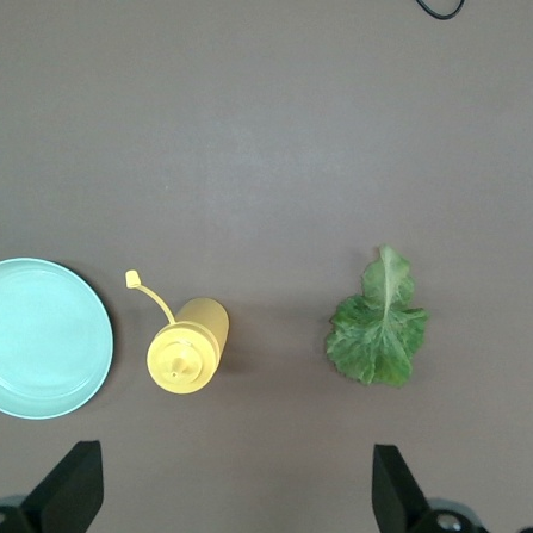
gripper nearer the green lettuce leaf vs the yellow squeeze bottle: yellow squeeze bottle
